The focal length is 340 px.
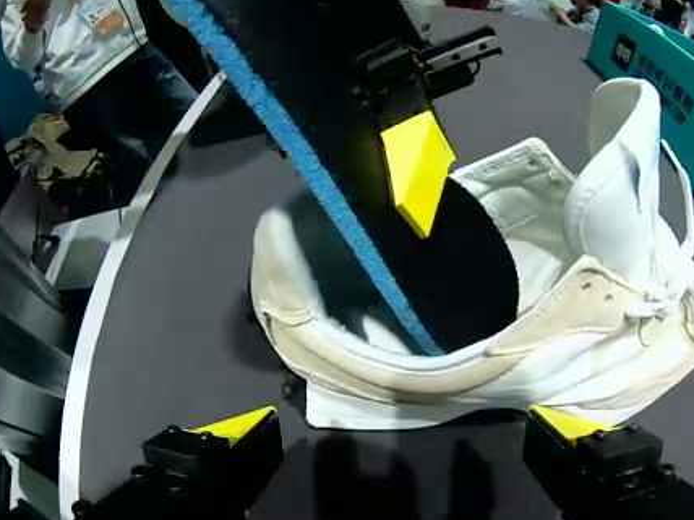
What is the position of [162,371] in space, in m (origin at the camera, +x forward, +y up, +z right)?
(0.213, -0.076, -0.136)

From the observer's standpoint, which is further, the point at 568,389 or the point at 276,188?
the point at 276,188

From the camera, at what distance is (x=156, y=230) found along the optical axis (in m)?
0.296

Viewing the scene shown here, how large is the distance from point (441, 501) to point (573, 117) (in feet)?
1.389

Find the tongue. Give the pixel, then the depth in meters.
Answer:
(618,162), 0.082 meters

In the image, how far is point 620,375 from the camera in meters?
0.118

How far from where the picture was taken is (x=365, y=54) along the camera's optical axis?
0.150 m

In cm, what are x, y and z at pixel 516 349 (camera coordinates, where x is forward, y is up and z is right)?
(10.3, -3.0, 5.7)

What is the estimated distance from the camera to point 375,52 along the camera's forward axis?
147mm

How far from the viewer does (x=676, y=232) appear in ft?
0.718

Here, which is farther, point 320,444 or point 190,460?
point 320,444

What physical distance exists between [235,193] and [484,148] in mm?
236

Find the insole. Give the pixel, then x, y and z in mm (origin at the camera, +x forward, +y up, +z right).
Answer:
[365, 225], at (93, 9, 5)

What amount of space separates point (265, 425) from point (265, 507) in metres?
0.109

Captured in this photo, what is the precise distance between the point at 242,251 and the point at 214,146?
17.1 centimetres

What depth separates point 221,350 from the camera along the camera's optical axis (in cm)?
21.7

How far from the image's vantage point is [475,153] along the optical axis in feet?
0.967

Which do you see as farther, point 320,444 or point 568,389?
point 320,444

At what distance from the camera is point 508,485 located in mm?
144
